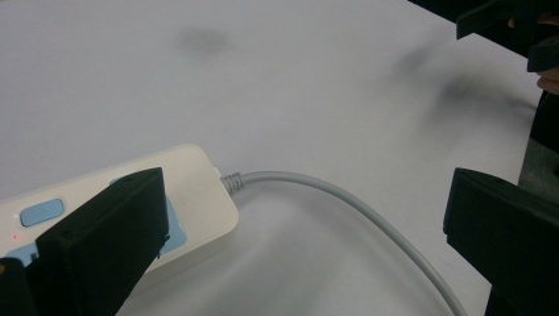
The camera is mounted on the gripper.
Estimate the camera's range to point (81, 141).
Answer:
8 inches
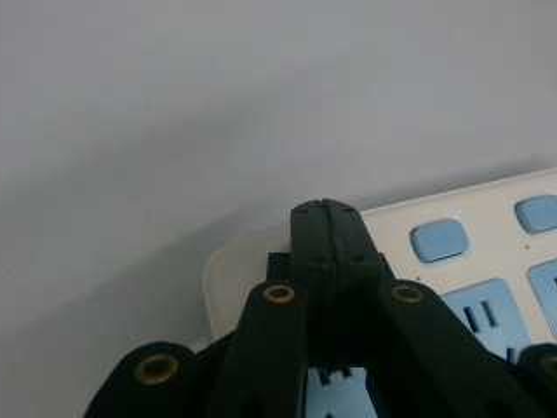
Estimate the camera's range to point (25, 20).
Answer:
6 inches
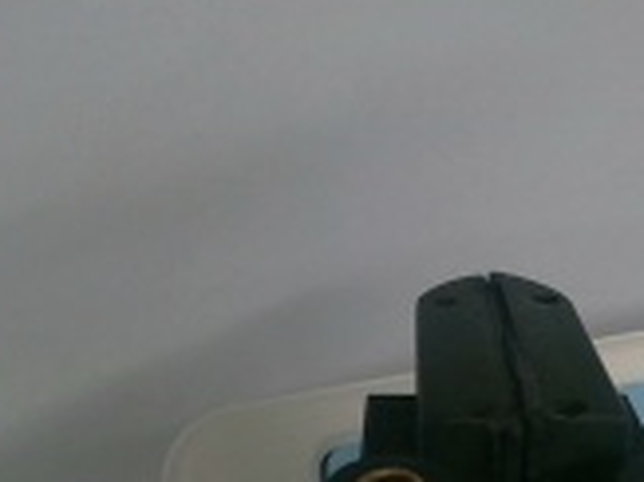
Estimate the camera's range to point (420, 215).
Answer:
7 inches
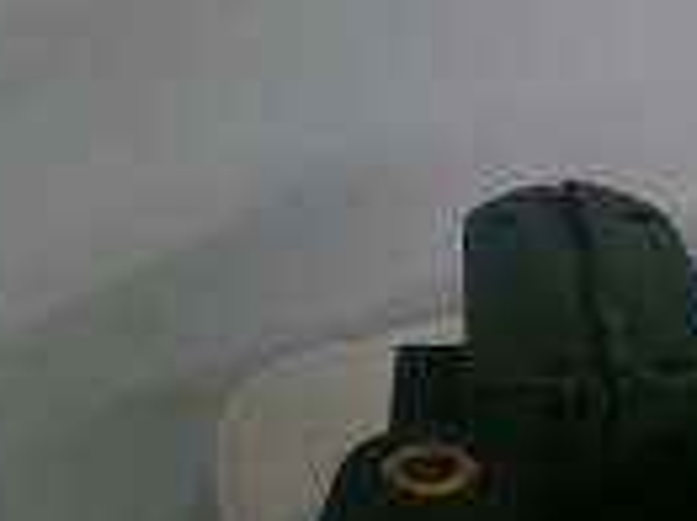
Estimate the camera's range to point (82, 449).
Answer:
6 inches
